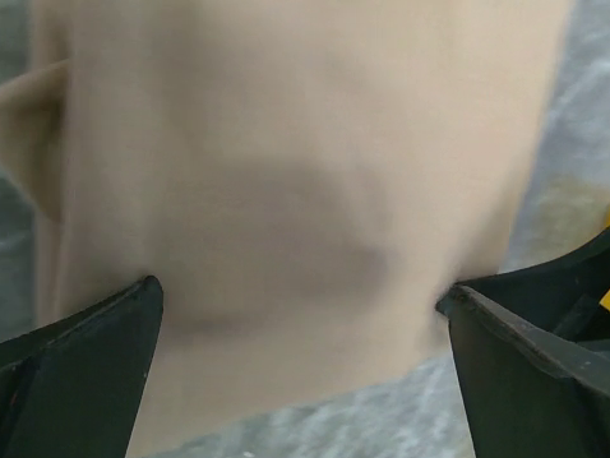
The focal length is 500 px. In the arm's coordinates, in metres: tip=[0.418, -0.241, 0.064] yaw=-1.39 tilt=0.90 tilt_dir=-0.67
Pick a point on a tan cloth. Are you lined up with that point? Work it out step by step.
Tan cloth: pixel (278, 120)
Where the gripper would land if lowered straight down: (242, 263)
Offset right in the picture ≈ 0.016 m
Offset up in the picture ≈ 0.047 m
Picture right, in the arm's axes = (cos(yaw), sin(yaw)) = (cos(-1.39), sin(-1.39)) = (0.180, -0.984)
Picture up, in the arm's axes = (-sin(yaw), cos(yaw)) = (0.984, 0.180)
Move = offset right × picture right + offset up × picture up = 0.016 × (0.180, -0.984) + 0.047 × (0.984, 0.180) = (0.049, -0.007) m
Target = tip + move = (0.418, -0.241) + (0.049, -0.007) = (0.467, -0.248) m
Distance to move = √(0.049² + (-0.007)²) = 0.049 m
Lined up (within 0.02 m)? 0.049 ≥ 0.02, so no
